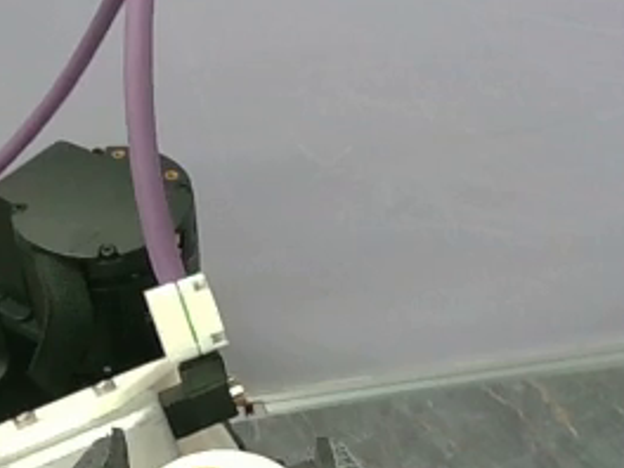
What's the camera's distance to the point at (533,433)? 77.5 cm.
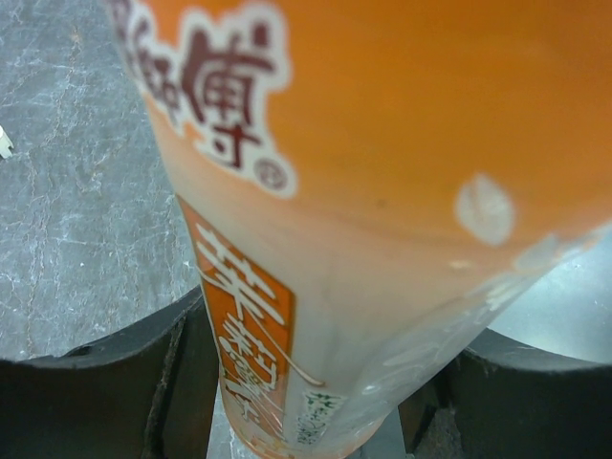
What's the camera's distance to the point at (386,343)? 6.6 cm.
